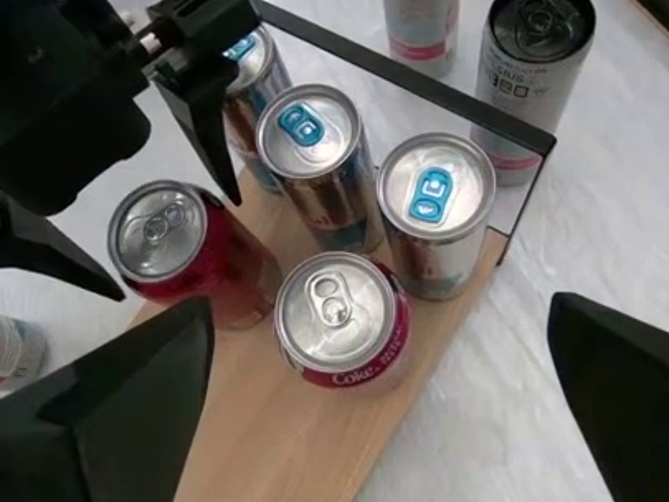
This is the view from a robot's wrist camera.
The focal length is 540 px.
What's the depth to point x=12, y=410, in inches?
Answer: 2.4 inches, roughly.
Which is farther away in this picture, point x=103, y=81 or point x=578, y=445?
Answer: point x=578, y=445
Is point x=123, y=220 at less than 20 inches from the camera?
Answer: Yes.
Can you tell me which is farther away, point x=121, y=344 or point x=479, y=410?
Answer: My answer is point x=479, y=410.
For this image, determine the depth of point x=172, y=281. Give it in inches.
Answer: About 10.3 inches from the camera.
